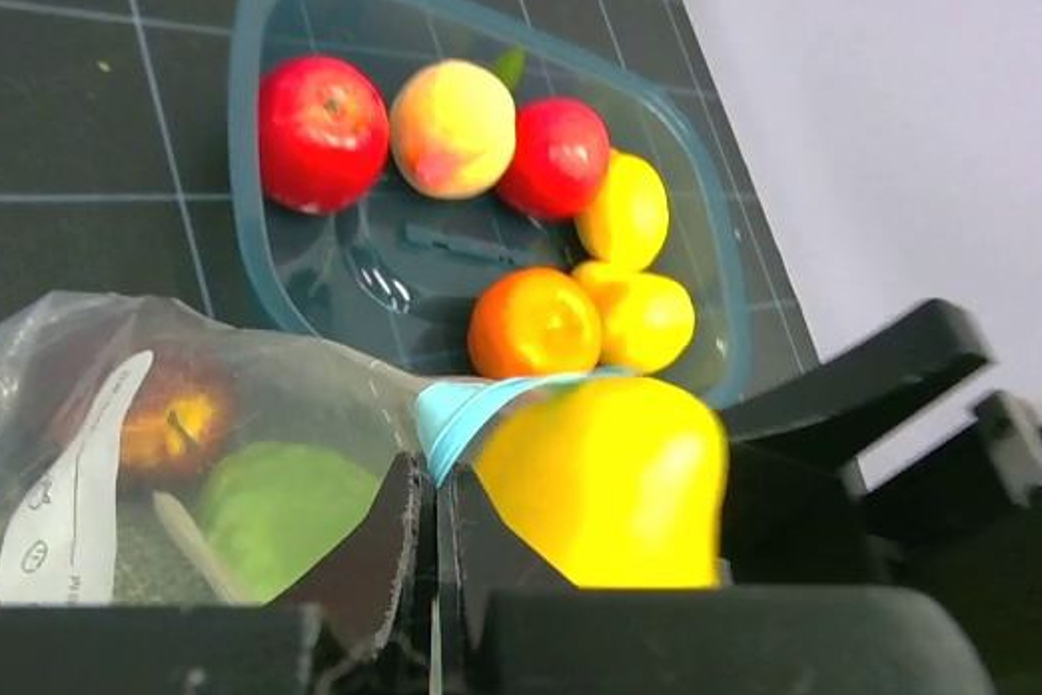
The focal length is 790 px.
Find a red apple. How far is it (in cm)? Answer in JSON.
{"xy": [324, 122], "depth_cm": 39.1}
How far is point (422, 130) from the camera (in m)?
0.45
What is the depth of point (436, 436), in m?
0.13
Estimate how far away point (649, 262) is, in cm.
55.5
